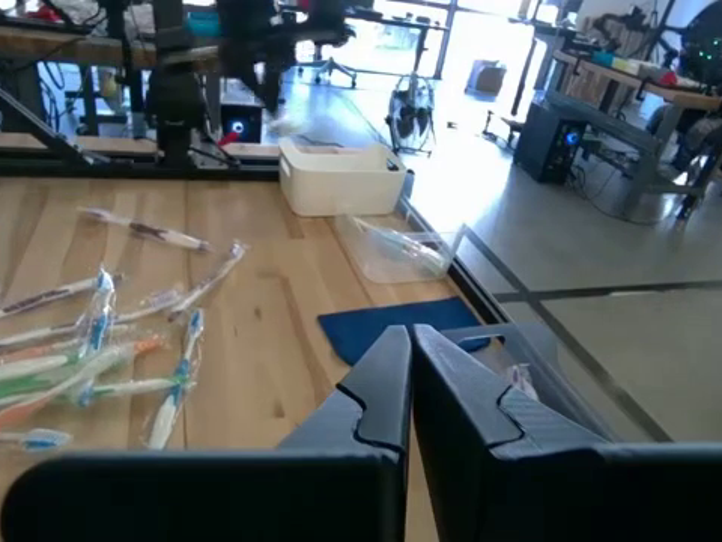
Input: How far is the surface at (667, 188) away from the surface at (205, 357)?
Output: Somewhere around 3.552m.
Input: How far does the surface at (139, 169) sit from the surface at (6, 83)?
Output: Roughly 1.193m in a straight line.
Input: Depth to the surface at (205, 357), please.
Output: About 0.494m.
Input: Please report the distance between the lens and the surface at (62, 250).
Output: The surface at (62, 250) sits about 0.606m away.
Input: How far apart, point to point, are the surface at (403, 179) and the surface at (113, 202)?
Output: That's roughly 0.445m.
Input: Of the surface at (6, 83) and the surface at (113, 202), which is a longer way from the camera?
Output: I think the surface at (6, 83).
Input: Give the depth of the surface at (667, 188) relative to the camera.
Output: I'd say 3.205m.
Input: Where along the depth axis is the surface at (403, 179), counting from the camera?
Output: 0.804m from the camera.
